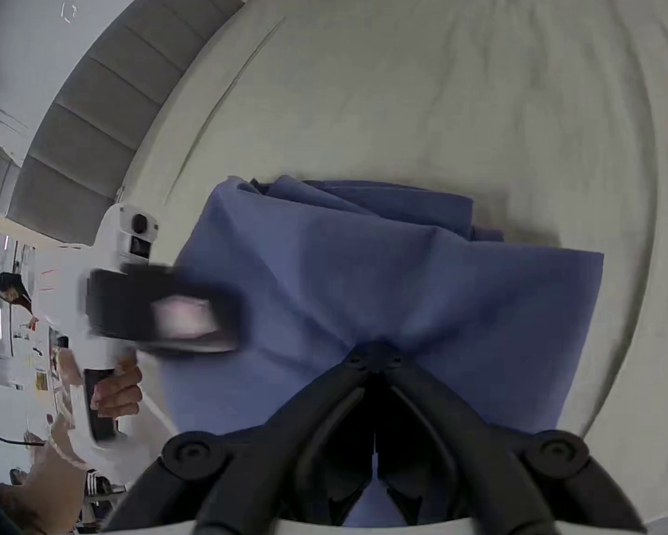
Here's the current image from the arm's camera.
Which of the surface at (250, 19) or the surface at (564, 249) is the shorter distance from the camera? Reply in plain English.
That would be the surface at (564, 249).
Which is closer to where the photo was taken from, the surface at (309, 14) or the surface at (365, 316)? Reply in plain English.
Closer: the surface at (365, 316)
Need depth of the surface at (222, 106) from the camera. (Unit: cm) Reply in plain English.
Around 31.0 cm.
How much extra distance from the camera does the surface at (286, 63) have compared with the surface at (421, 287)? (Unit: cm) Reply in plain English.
14.0 cm.
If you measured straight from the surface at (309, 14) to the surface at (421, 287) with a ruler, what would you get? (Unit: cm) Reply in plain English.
approx 43.7 cm
